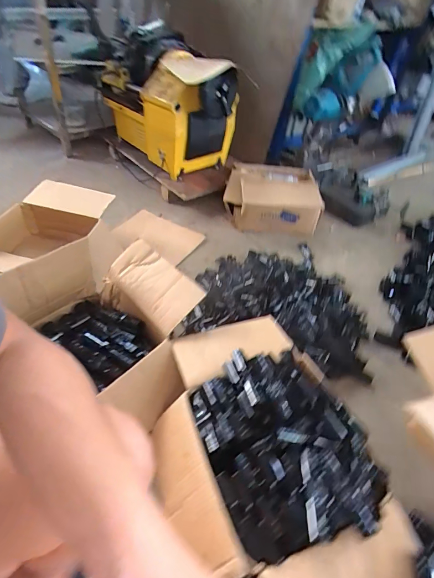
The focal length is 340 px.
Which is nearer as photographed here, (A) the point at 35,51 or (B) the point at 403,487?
(B) the point at 403,487

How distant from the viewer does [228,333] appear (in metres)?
0.794

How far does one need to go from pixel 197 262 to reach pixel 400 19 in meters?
1.479

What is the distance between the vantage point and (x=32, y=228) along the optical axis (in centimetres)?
114.1

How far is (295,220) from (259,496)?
0.964 m

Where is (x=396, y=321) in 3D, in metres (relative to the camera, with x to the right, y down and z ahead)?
(0.551, 0.100, 1.058)

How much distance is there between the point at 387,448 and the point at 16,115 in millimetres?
2521

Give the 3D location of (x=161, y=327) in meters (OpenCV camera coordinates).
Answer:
(-0.125, 0.087, 0.778)

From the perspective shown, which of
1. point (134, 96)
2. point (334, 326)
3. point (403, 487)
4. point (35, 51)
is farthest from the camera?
point (35, 51)

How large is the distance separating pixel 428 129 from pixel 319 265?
4.727 ft

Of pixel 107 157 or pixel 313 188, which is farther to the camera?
pixel 107 157

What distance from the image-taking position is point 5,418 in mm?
278

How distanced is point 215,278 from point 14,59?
59.13 inches

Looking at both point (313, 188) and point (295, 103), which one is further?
point (295, 103)

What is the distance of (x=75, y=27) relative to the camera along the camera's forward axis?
2.081 meters

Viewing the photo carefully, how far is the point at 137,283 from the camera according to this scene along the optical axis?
2.801 ft

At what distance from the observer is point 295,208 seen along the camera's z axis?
127.2 centimetres

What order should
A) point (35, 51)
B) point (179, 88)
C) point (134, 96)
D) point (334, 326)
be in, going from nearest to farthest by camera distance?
point (334, 326), point (179, 88), point (134, 96), point (35, 51)

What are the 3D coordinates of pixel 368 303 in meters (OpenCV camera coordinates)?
(0.503, 0.049, 1.139)

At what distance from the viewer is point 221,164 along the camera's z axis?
58.96 inches

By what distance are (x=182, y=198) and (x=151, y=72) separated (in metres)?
0.503

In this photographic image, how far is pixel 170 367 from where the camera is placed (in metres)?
0.761

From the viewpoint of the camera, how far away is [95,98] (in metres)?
1.623
